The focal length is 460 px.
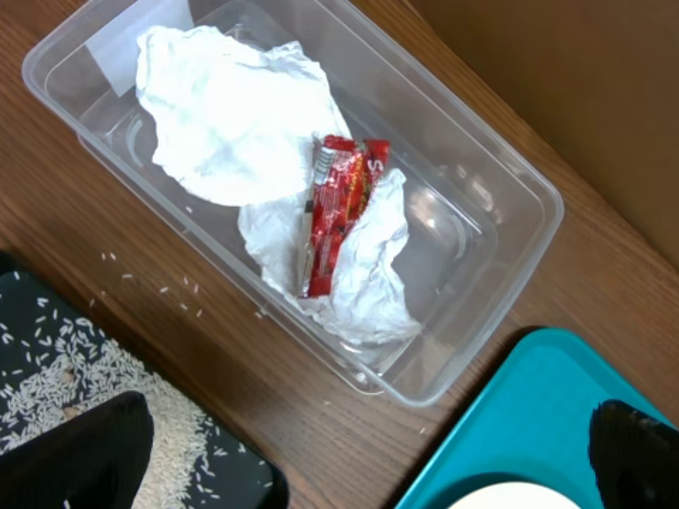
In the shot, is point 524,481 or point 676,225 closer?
point 524,481

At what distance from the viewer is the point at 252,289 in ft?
1.210

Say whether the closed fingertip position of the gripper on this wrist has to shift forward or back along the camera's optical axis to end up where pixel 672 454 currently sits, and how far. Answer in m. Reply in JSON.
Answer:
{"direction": "back", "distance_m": 0.027}

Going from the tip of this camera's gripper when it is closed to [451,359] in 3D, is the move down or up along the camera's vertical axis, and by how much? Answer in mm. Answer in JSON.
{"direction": "down", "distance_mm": 33}

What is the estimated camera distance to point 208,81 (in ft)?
1.204

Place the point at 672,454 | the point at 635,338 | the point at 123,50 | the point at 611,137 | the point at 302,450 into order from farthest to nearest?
1. the point at 635,338
2. the point at 611,137
3. the point at 302,450
4. the point at 123,50
5. the point at 672,454

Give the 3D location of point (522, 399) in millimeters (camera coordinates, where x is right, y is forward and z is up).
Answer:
(159, 388, -126)

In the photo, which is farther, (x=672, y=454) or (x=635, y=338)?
(x=635, y=338)

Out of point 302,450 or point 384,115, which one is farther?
point 384,115

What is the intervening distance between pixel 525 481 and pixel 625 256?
237 millimetres

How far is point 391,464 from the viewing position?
0.362 m

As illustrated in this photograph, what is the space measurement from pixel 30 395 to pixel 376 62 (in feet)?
1.112

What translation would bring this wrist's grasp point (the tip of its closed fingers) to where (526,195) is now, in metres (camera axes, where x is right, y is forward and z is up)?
(0.130, 0.229, 0.076)

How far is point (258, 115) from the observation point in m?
0.376

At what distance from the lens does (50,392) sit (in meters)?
0.332

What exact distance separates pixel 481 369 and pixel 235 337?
207mm

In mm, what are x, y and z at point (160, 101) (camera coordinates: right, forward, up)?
(-135, 358, 116)

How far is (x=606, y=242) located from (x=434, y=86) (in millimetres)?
252

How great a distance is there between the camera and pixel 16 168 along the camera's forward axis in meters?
0.361

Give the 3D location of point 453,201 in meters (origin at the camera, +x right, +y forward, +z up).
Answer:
(0.102, 0.405, 0.047)

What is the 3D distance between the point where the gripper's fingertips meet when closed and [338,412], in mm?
283

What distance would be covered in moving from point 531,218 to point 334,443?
0.228m

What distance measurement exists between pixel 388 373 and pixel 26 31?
1.303ft

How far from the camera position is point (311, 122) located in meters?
0.379

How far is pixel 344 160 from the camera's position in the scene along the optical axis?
0.366 meters

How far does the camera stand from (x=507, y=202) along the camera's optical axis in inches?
13.87

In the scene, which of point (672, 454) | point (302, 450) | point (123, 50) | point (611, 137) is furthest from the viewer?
point (611, 137)
